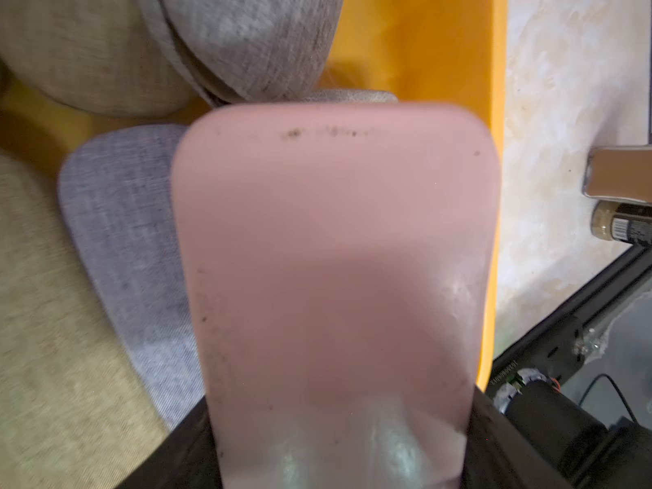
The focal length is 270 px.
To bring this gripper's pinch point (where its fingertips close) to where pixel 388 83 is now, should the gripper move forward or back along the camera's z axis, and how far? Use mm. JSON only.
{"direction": "forward", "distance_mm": 61}

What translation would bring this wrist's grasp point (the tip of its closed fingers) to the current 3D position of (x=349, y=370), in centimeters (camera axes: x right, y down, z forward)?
(0.1, -2.1, -3.4)

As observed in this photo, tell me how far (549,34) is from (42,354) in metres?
0.343

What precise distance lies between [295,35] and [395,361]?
0.088 metres

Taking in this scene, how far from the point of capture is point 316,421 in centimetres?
6.6

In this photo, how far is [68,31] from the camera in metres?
0.085

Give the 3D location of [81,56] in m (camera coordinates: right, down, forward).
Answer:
(-0.077, -0.056, 0.088)

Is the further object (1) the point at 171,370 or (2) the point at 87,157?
(1) the point at 171,370

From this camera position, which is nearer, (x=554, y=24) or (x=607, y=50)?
(x=554, y=24)

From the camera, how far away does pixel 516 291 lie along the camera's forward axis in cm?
25.5

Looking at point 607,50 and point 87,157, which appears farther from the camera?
point 607,50

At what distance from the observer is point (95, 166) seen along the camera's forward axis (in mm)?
97

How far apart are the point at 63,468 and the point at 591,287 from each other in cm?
44.3

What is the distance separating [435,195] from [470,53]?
0.102 m

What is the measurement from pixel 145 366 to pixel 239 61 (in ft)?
0.392

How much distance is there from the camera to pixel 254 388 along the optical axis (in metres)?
0.062

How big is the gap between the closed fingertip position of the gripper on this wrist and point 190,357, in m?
0.068

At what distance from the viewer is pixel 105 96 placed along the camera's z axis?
0.314 ft

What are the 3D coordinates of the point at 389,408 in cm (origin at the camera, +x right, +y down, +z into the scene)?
(1.6, 3.7, 6.7)

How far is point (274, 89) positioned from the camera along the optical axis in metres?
0.087

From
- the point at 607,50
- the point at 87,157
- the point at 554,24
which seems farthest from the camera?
the point at 607,50

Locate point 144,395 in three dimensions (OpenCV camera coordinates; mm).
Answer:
(-83, 65, 130)

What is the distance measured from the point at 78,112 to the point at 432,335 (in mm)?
159

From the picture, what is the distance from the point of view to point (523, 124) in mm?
207

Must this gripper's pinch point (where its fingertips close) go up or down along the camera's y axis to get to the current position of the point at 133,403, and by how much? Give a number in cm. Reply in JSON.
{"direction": "down", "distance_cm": 1.9}

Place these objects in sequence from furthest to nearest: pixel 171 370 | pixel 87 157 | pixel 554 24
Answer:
pixel 554 24
pixel 171 370
pixel 87 157

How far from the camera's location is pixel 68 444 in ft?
0.392
